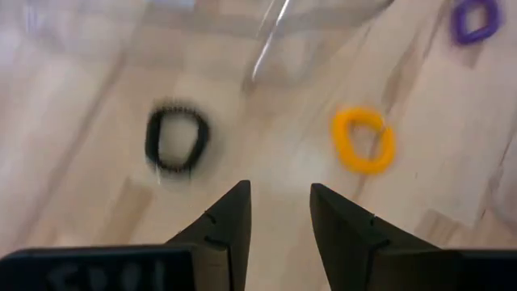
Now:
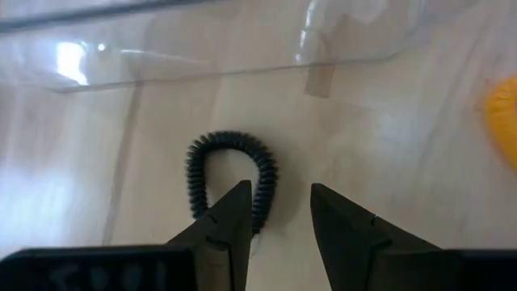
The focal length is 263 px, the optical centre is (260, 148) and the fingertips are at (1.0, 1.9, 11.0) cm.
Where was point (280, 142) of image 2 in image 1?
[215, 120]
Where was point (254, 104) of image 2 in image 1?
[205, 93]
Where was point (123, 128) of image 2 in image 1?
[98, 91]
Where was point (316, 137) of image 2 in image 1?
[239, 122]
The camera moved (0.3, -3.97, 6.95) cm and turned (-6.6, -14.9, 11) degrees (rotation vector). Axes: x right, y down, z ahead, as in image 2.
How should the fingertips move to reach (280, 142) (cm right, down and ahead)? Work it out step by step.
Same point in image 1: (215, 120)
Lens distortion: small
With the camera's turn undone = (215, 120) rotated by (6.6, 14.9, -11) degrees = (276, 92)
Parallax in y = 92 - 142 = -50 px
Pixels from centre = 92 - 148 = -56 px
Depth = (focal length * move down - pixels from centre * move ahead) / parallax = (263 * (-3.97) - (-56) * 6.95) / (-50) = (-1044.11 - (-389.2)) / (-50) = -654.91 / (-50) = 13.1 cm
Right of the camera = (x - centre x) * depth / focal length = (280 - 260) * 13.1 / 263 = 1.0 cm
Down from the camera = (y - centre y) * depth / focal length = (142 - 148) * 13.1 / 263 = -0.3 cm
From the fingertips = (right, down, depth) - fingertips = (1.0, -0.3, 13.1) - (1.0, 1.9, 11.0) = (0.0, -2.2, 2.1) cm
Between the fingers? no
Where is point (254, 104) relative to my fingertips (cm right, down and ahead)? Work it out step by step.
Same point in image 1: (205, 93)
Lens distortion: small
With the camera's turn undone = (205, 93) rotated by (6.6, 14.9, -11) degrees = (261, 67)
Parallax in y = 67 - 104 = -37 px
Pixels from centre = 67 - 148 = -81 px
Depth = (focal length * move down - pixels from centre * move ahead) / parallax = (263 * (-3.97) - (-81) * 6.95) / (-37) = (-1044.11 - (-562.95)) / (-37) = -481.16 / (-37) = 13.0 cm
Right of the camera = (x - centre x) * depth / focal length = (254 - 260) * 13.0 / 263 = -0.3 cm
Down from the camera = (y - centre y) * depth / focal length = (104 - 148) * 13.0 / 263 = -2.2 cm
From the fingertips = (right, down, depth) - fingertips = (-0.3, -2.2, 13.0) - (1.0, 1.9, 11.0) = (-1.3, -4.1, 2.0) cm
Between the fingers? no
